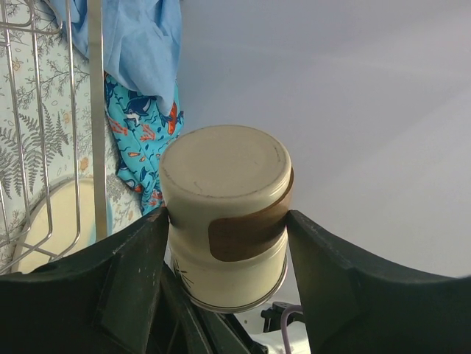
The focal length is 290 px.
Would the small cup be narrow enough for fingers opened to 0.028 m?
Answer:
No.
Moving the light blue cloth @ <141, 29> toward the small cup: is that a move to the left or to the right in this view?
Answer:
right
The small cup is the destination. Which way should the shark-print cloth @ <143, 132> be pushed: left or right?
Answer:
right
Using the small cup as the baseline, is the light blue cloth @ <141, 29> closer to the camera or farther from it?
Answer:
farther
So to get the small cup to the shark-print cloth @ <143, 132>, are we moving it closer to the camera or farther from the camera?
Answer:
farther
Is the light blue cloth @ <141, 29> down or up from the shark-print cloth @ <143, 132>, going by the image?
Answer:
up
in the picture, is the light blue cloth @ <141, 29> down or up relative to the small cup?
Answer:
up
